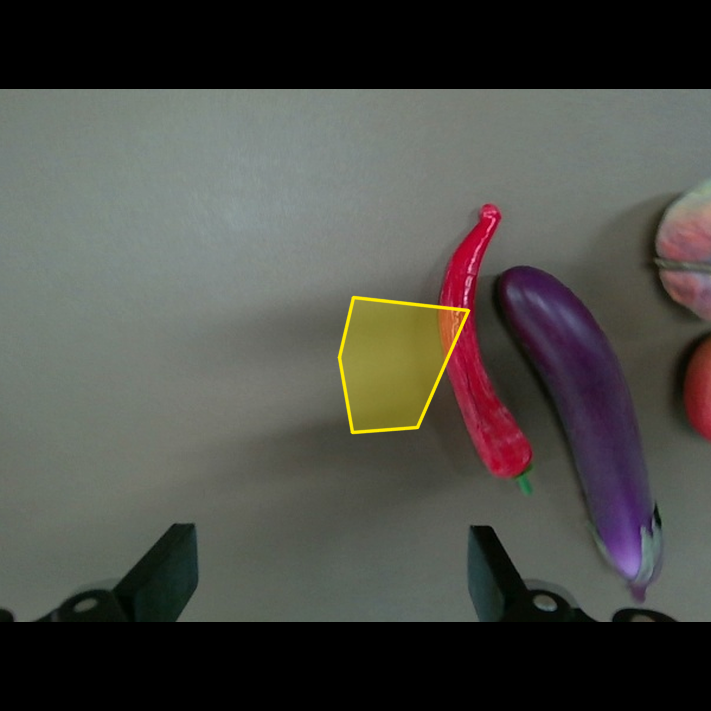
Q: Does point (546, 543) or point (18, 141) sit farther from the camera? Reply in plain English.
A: Probably point (546, 543).
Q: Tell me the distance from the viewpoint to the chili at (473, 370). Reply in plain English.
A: It's roughly 26.0 cm from the lens.
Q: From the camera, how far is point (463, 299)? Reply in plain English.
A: Close to 25.3 cm.
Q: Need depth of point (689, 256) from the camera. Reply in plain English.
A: 23.8 cm from the camera.
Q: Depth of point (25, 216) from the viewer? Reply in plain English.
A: Somewhere near 24.2 cm.
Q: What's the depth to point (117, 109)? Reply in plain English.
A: I'd say 23.5 cm.
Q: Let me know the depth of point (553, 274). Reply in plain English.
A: 26.9 cm from the camera.
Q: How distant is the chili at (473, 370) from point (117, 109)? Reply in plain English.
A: That's roughly 23.1 cm.
